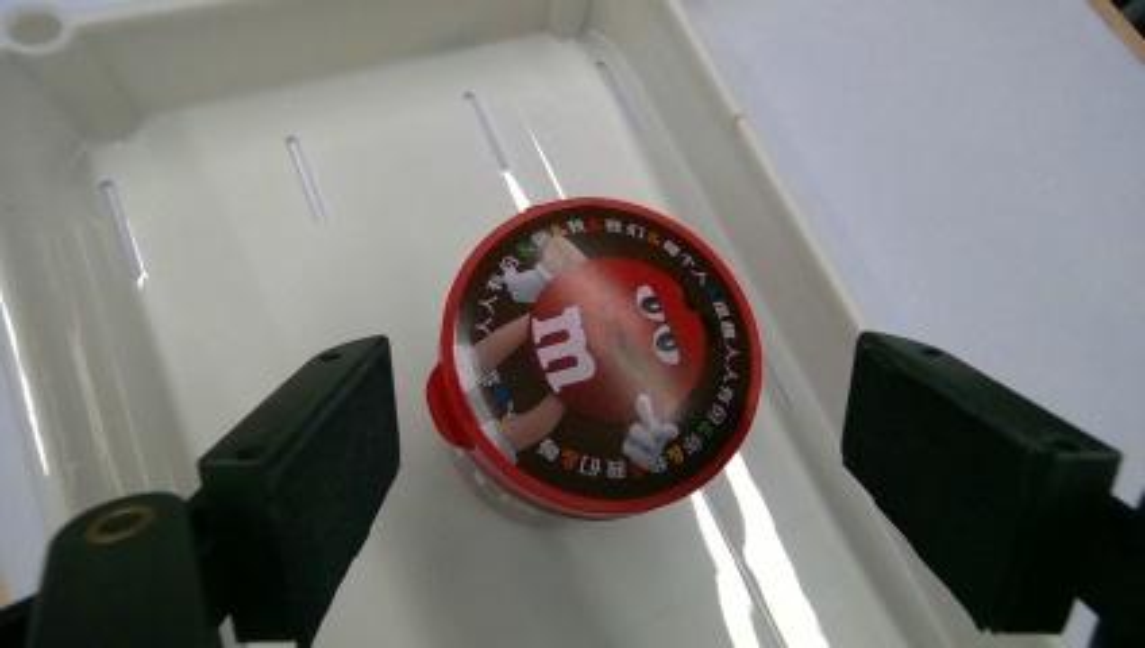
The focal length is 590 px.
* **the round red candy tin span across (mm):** 64
